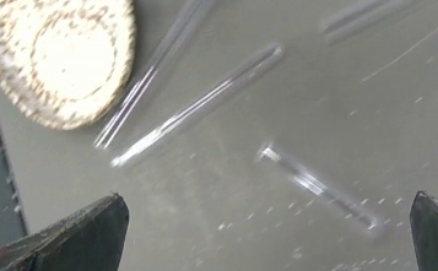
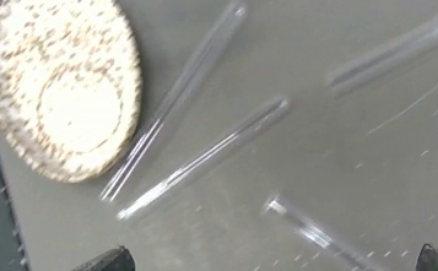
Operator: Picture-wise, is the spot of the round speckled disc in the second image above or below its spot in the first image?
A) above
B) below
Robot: B) below
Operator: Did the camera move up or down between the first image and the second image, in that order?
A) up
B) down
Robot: A) up
